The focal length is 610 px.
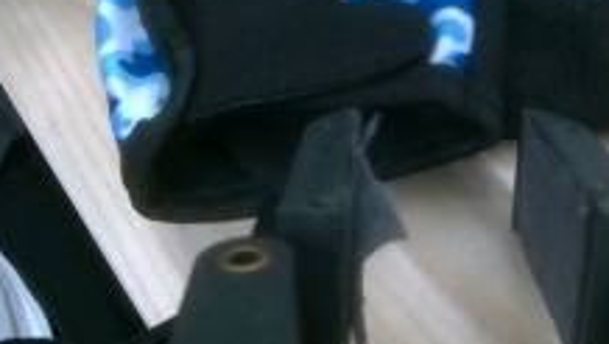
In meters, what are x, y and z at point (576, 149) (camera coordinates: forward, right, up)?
(0.079, 0.037, 0.003)

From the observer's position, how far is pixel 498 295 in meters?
0.12

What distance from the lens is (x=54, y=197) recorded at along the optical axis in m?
0.24

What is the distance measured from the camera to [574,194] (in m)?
0.07

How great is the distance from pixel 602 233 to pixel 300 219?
0.113 ft

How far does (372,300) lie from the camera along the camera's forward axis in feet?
0.40

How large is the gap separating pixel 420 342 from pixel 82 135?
0.09m

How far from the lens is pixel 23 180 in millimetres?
248

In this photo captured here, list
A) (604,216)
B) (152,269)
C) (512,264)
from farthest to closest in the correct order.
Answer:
(152,269), (512,264), (604,216)

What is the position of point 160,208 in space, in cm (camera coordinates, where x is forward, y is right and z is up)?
(9.8, -2.2, -0.5)

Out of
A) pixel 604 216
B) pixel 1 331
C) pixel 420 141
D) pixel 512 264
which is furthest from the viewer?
pixel 1 331

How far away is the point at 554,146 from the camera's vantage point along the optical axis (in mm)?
81

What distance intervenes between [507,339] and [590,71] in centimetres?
5.5

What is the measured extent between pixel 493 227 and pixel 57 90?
0.11 m

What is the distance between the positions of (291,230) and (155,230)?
77mm

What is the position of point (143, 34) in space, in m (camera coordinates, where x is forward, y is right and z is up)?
(0.122, -0.031, 0.027)

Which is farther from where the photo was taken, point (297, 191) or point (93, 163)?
point (93, 163)

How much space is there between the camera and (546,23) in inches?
4.57

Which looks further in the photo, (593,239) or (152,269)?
(152,269)

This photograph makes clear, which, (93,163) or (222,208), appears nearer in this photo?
(222,208)

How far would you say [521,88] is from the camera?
0.12 meters

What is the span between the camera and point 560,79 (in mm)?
116
